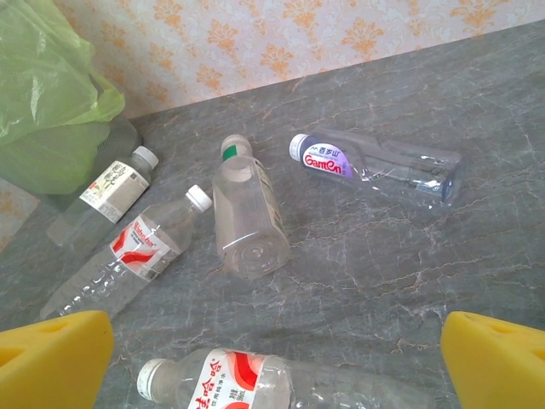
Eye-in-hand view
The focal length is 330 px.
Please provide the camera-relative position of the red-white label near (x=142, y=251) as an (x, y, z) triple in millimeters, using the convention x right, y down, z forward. (-147, 55, 367)
